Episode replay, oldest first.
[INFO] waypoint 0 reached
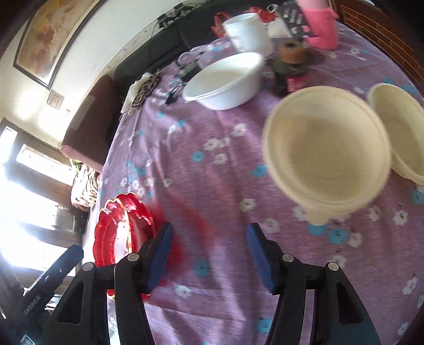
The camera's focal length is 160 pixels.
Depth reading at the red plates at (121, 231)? 242mm
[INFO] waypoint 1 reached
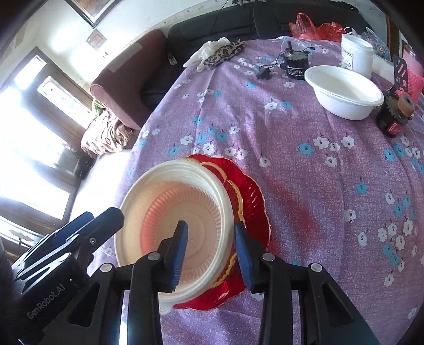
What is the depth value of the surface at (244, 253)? 86mm
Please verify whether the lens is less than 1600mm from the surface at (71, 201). No
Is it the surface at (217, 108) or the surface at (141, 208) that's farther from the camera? The surface at (217, 108)
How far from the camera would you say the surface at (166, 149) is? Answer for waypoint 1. 323mm
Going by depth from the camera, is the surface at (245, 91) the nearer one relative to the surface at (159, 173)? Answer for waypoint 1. No
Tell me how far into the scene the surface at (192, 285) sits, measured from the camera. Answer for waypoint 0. 190mm
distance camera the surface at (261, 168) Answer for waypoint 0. 201mm
